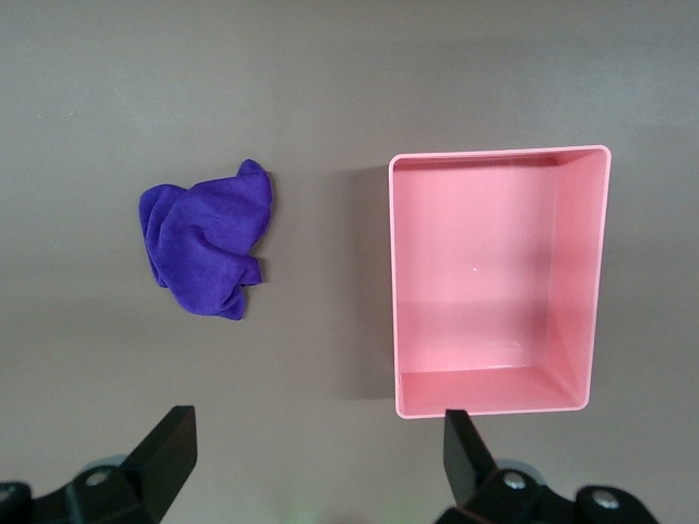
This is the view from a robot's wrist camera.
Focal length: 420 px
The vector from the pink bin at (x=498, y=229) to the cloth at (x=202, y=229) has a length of 391 mm.
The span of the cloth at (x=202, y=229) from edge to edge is 158 mm.
